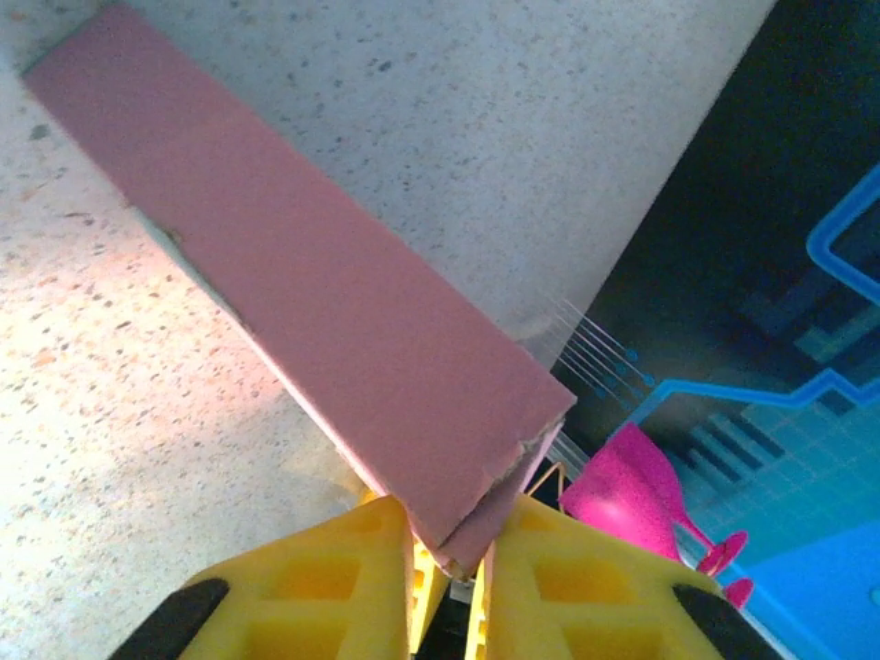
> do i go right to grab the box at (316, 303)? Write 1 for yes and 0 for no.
0
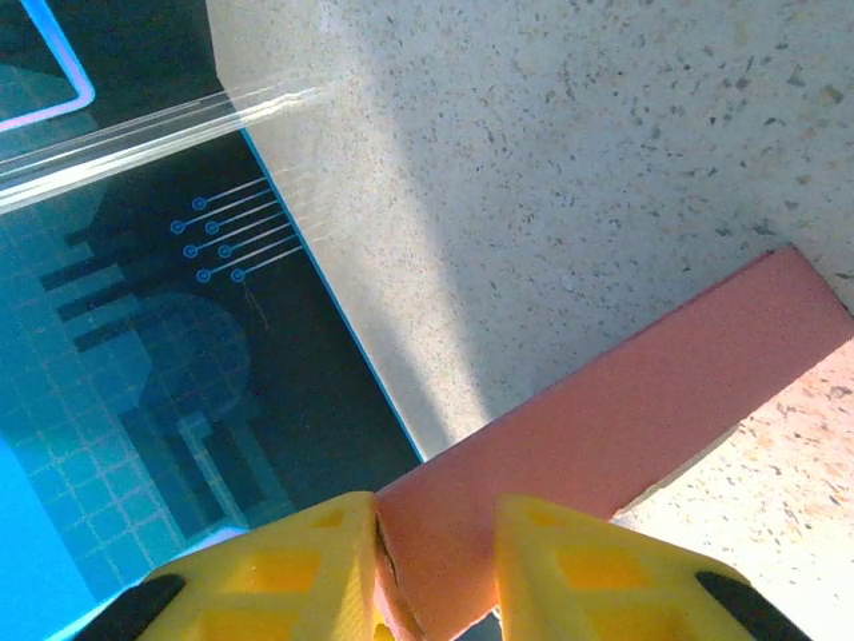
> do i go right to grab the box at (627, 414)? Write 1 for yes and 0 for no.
1
